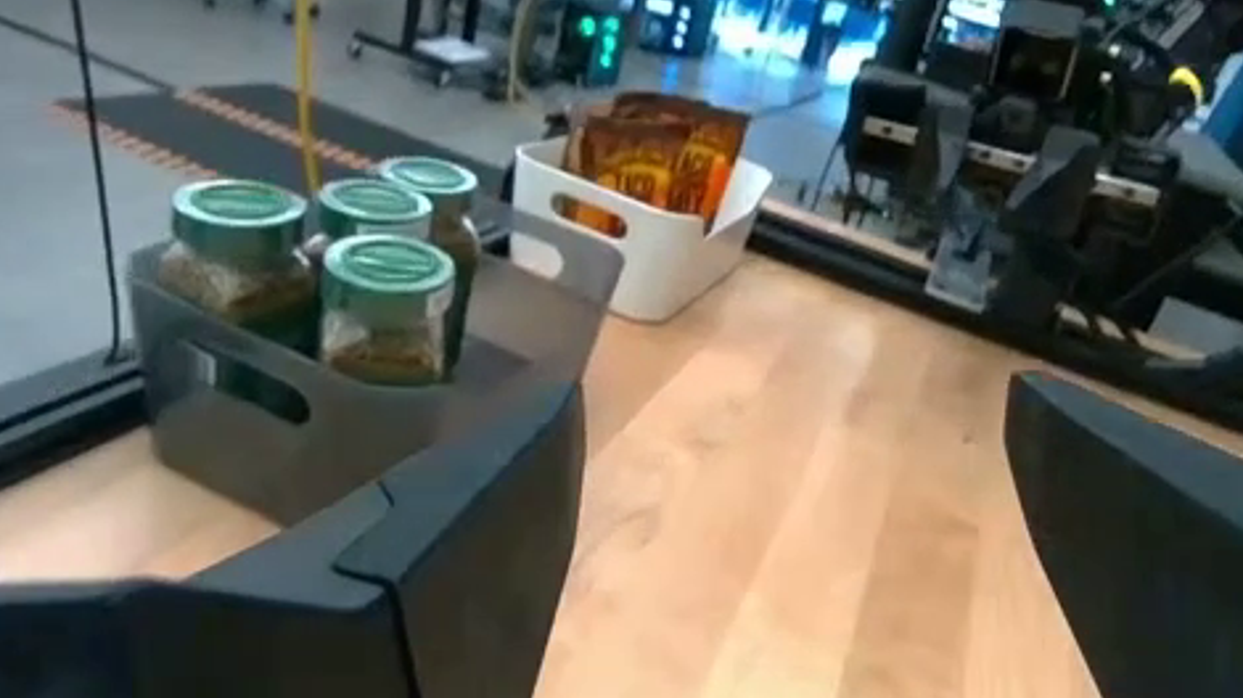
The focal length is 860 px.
Question: Splitting the image down the middle, would the right piece hold more or less of the green lid at (236, 215) than the left piece?
Options: more | less
Answer: less

Question: If every pixel's y were replaced by height minus y, which side would the green lid at (236, 215) land on, right or left?
Options: left | right
Answer: left

